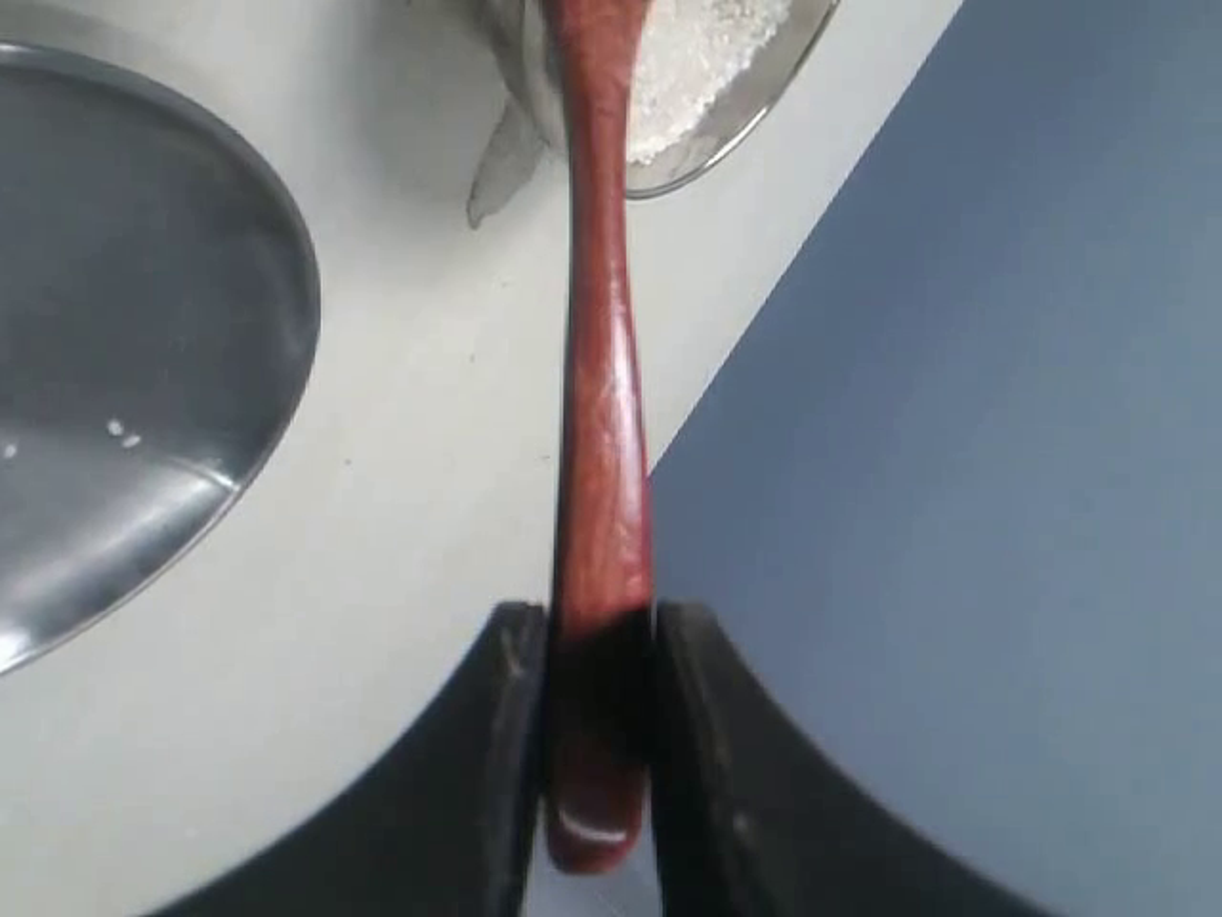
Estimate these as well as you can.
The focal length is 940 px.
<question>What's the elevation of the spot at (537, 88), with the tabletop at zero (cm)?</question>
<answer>5.7</answer>
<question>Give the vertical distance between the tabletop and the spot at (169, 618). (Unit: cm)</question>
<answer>0.0</answer>
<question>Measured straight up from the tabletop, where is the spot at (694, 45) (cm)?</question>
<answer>4.9</answer>
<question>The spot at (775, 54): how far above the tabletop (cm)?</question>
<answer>5.9</answer>
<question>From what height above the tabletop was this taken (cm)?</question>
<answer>20.8</answer>
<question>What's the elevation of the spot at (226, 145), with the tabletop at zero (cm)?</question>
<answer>1.5</answer>
